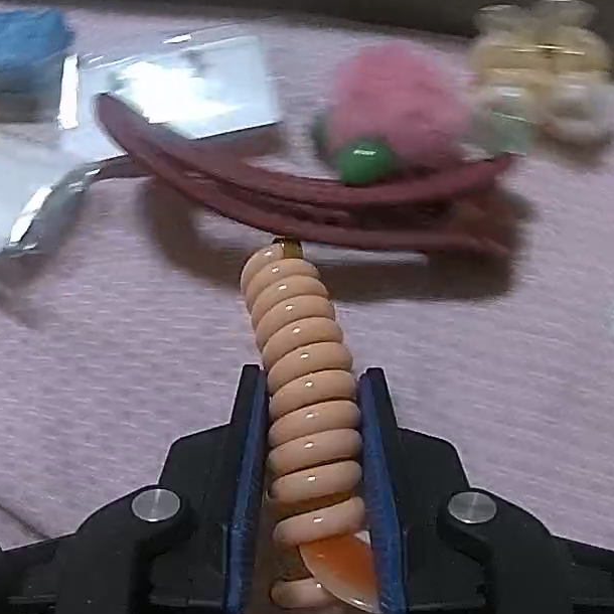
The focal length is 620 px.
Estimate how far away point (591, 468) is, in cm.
11.8
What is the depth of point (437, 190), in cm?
14.3
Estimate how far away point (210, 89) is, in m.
0.17
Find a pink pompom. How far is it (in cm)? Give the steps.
Pixel: (398, 93)
Opposite edges: (332, 91), (469, 117)
Size in the image = √((469 - 332)² + (117 - 91)²) = 139 px
True size ≈ 3.6 cm
Depth = focal length × true size / size in the image = 620 × 3.6 / 139 = 16.1 cm
